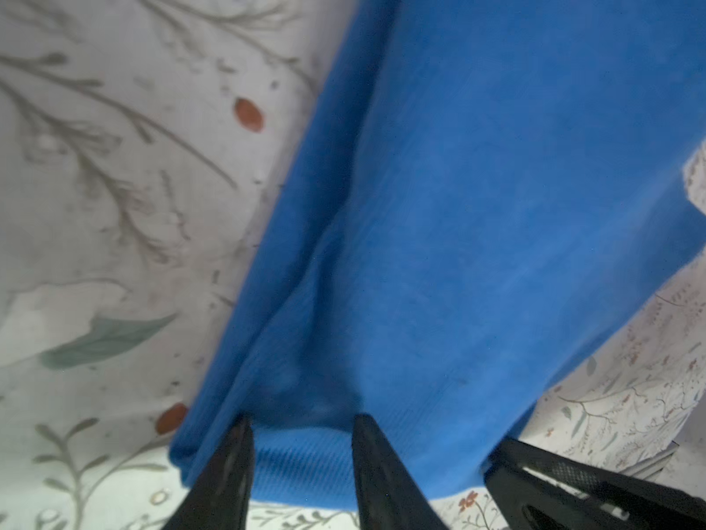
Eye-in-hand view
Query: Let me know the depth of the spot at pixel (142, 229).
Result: 6.5cm
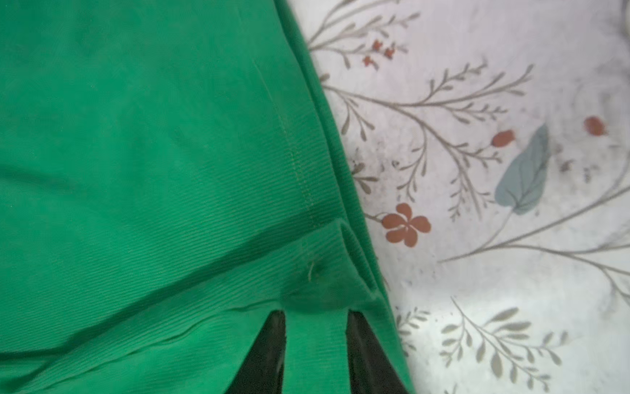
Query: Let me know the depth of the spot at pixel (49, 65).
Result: 11.1cm
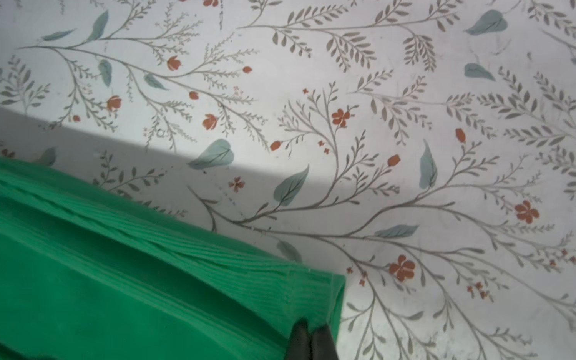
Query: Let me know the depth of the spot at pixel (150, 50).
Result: 21.8cm
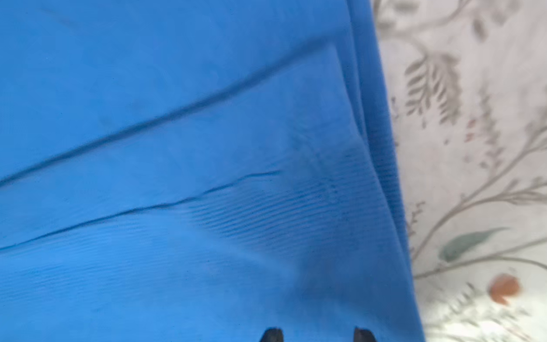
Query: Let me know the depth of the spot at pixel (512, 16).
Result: 7.7cm
